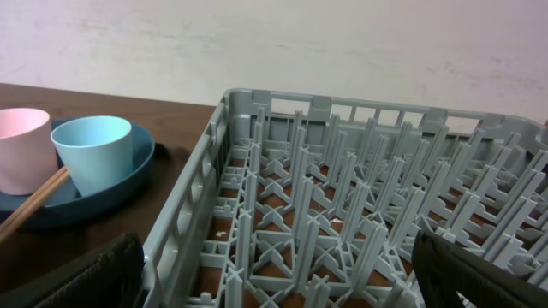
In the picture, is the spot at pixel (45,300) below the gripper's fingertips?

Yes

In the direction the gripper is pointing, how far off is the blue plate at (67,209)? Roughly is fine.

About 146 millimeters

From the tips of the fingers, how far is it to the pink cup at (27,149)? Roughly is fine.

About 324 millimeters

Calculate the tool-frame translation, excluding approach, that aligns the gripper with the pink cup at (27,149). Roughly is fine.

Left 258 millimeters; down 46 millimeters

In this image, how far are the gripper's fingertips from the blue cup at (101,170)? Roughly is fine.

About 267 millimeters

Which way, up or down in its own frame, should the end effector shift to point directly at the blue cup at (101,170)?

Down

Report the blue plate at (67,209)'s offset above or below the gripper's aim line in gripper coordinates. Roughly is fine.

Down 89 millimeters

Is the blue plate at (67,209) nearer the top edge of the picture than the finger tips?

Yes

